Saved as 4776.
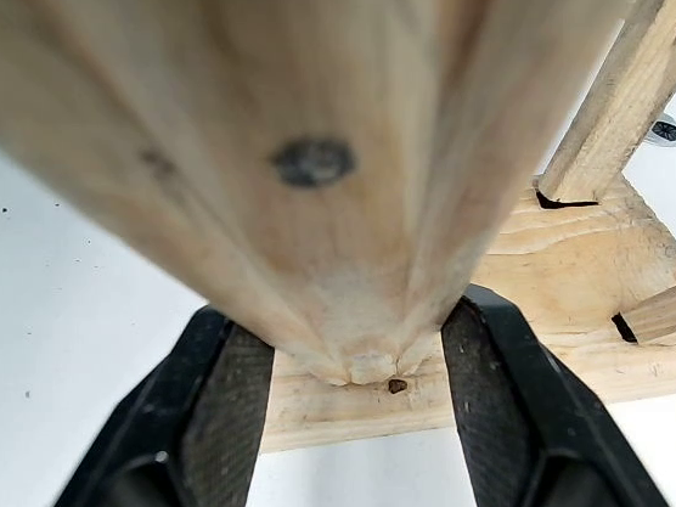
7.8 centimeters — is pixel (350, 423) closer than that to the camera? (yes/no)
no
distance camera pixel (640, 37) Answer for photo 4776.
The depth is 14.0 centimeters.
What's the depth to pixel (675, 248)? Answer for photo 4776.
Roughly 19.2 centimeters.
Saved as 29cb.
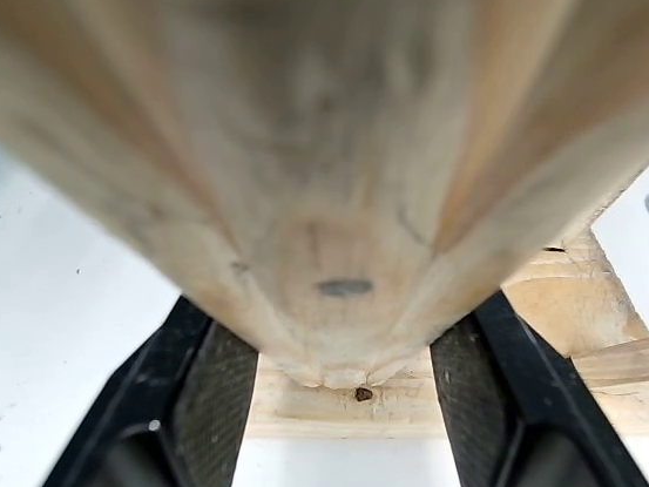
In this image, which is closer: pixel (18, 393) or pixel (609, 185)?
Going with pixel (609, 185).
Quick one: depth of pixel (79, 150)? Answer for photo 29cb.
Looks like 4.3 centimeters.
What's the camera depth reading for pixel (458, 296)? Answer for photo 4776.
7.4 centimeters.
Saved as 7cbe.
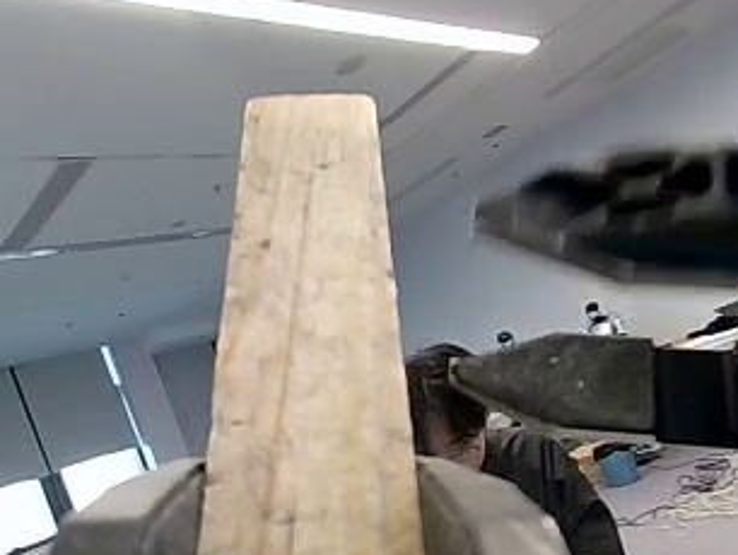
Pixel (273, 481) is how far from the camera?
8.9 centimeters.
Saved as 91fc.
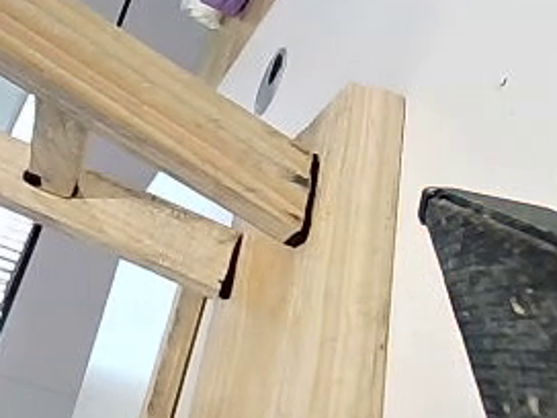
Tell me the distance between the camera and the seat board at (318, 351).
The depth is 20.7 centimeters.
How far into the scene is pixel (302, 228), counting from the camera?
Looks like 24.7 centimeters.
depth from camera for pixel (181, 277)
It's 31.3 centimeters away.
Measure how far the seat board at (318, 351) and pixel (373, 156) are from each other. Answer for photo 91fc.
My estimate is 8.0 centimeters.
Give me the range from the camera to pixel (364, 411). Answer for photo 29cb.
Roughly 15.7 centimeters.
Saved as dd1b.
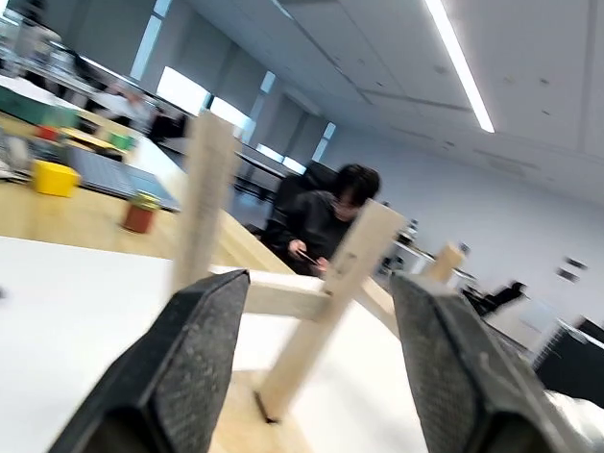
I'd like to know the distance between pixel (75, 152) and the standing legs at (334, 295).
Somewhere around 83.1 centimeters.
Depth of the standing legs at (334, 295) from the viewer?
The standing legs at (334, 295) sit about 24.9 centimeters away.
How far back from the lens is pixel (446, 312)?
The camera is 6.3 centimeters from pixel (446, 312).
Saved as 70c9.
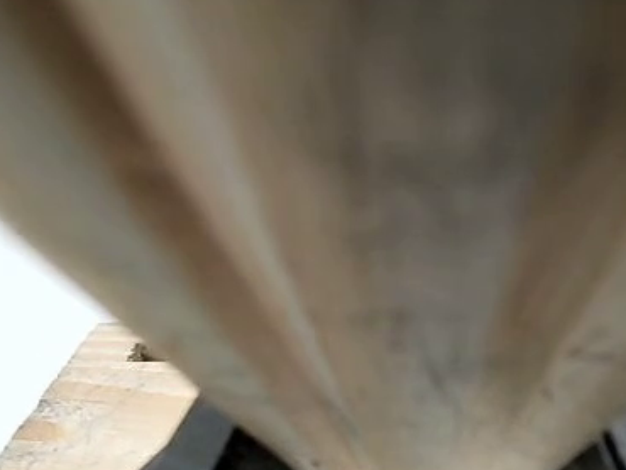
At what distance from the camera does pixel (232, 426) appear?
Roughly 6.6 centimeters from the viewpoint.
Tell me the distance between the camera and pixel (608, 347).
About 4.4 centimeters from the camera.
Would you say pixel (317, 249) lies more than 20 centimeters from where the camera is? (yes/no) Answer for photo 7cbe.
no
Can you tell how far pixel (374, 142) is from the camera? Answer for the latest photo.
3.5 centimeters, roughly.
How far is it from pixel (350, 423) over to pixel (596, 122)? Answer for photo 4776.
My estimate is 17.0 centimeters.
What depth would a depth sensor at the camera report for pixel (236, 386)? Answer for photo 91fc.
It's about 27.4 centimeters away.
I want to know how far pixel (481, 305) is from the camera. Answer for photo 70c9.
Its depth is about 4.3 centimeters.
